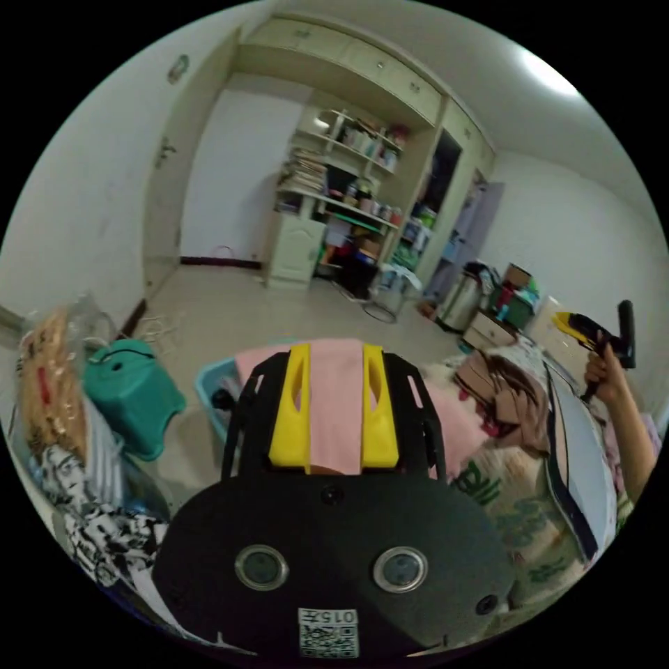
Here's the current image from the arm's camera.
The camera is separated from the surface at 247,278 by 2.5 meters.
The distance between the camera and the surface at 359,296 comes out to 2.9 meters.
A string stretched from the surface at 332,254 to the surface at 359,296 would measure 0.8 meters.
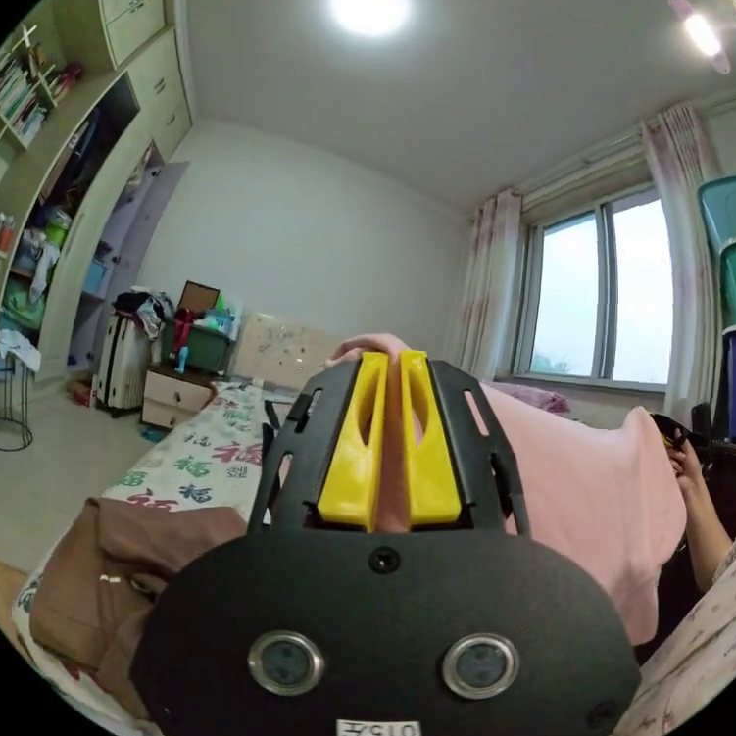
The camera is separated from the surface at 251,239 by 3.1 meters.
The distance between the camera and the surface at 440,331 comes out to 4.0 meters.
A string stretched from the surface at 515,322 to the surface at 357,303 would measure 2.1 meters.
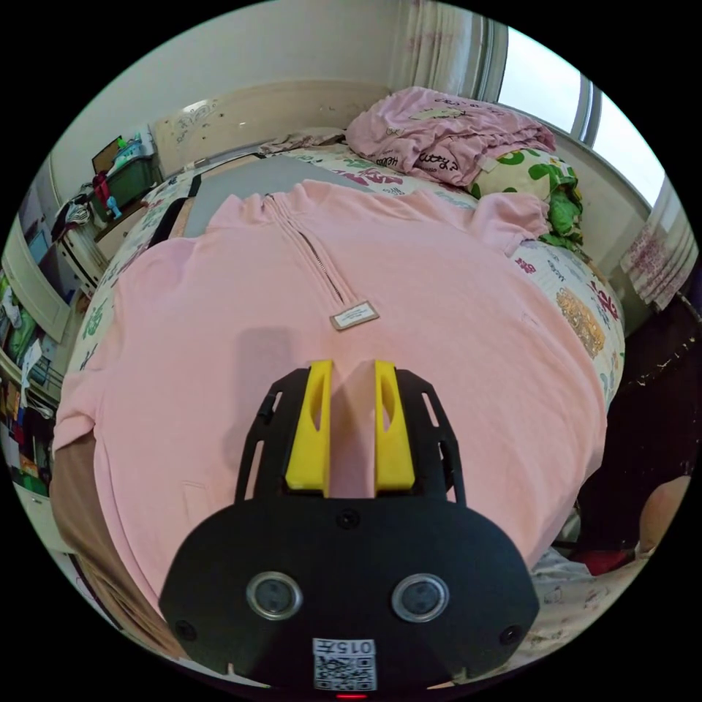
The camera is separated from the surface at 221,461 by 0.2 meters.
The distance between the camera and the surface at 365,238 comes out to 0.4 meters.
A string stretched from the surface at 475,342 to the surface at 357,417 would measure 0.2 meters.
